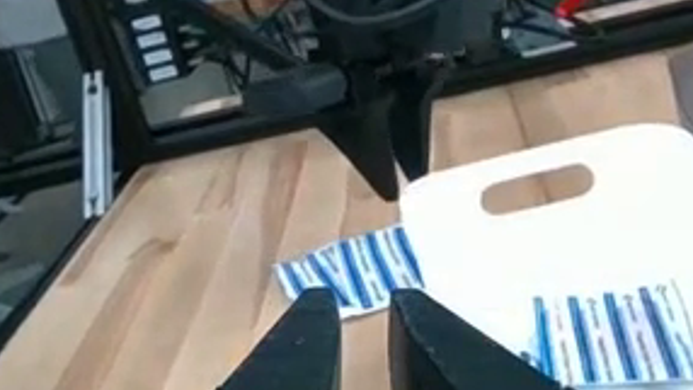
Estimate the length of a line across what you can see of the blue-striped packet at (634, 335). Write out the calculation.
Physical span ≈ 6.7 cm
Opposite edges: (533, 341), (690, 332)
Apparent span = √((690 − 533)² + (341 − 332)²) = 157 px
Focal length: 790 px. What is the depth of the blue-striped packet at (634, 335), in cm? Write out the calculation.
Depth = focal length × physical span / apparent span = 790 × 6.7 / 157 = 33.7 cm
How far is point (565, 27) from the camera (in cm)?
75.7
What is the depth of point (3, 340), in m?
0.55
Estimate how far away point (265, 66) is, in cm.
83.0
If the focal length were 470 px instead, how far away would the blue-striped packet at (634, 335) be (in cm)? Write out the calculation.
Depth = focal length × physical span / apparent span = 470 × 6.7 / 157 = 20.1 cm
